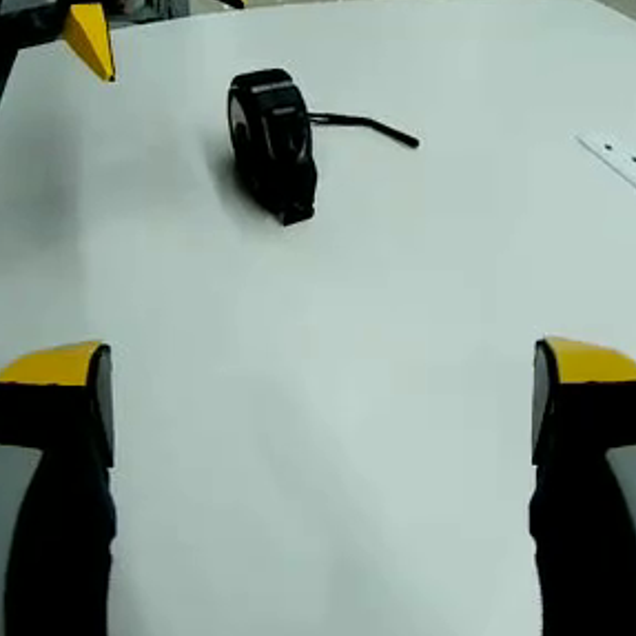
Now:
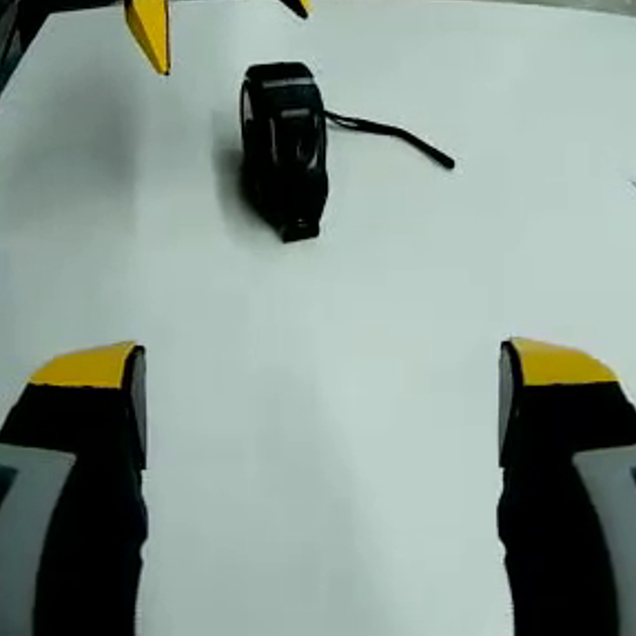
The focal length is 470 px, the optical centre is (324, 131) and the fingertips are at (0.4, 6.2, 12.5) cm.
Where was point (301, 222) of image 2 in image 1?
[298, 206]
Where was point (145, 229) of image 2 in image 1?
[152, 234]
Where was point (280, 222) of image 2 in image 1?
[278, 209]
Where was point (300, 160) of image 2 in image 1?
[292, 151]
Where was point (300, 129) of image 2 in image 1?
[289, 124]
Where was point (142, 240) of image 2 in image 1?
[151, 245]
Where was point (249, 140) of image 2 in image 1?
[238, 141]
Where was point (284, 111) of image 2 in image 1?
[275, 110]
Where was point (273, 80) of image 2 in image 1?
[260, 86]
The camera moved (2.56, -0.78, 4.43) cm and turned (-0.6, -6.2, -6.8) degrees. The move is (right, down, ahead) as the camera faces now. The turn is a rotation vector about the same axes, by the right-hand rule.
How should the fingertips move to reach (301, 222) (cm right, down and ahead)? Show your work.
In image 1: (298, 206)
Lens distortion: small
Corrected for the turn = (298, 206) rotated by (0.6, 6.2, 6.8) degrees = (340, 200)
Shift in x = 340 − 301 = 39 px
Pixels from centre = 340 − 324 = 16 px
Depth = (focal length × move right − pixels from centre × move ahead) / shift = (470 × 2.56 − 16 × 4.43) / 39 = (1203.2 − 70.88) / 39 = 1132.32 / 39 = 29.0 cm
Right of the camera = (x − centre x) × depth / focal length = (301 − 324) × 29.0 / 470 = -1.4 cm
Down from the camera = (y − centre y) × depth / focal length = (222 − 131) × 29.0 / 470 = 5.6 cm
Offset = (right, down, depth) − fingertips = (-1.4, 5.6, 29.0) − (0.4, 6.2, 12.5) = (-1.8, -0.6, 16.5) cm
Between the fingers? no
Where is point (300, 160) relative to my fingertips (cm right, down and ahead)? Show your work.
In image 1: (292, 151)
Lens distortion: small
Corrected for the turn = (292, 151) rotated by (0.6, 6.2, 6.8) degrees = (341, 145)
Shift in x = 341 − 300 = 41 px
Pixels from centre = 341 − 324 = 17 px
Depth = (focal length × move right − pixels from centre × move ahead) / shift = (470 × 2.56 − 17 × 4.43) / 41 = (1203.2 − 75.31) / 41 = 1127.89 / 41 = 27.5 cm
Right of the camera = (x − centre x) × depth / focal length = (300 − 324) × 27.5 / 470 = -1.4 cm
Down from the camera = (y − centre y) × depth / focal length = (160 − 131) × 27.5 / 470 = 1.7 cm
Offset = (right, down, depth) − fingertips = (-1.4, 1.7, 27.5) − (0.4, 6.2, 12.5) = (-1.8, -4.5, 15.0) cm
Between the fingers? no
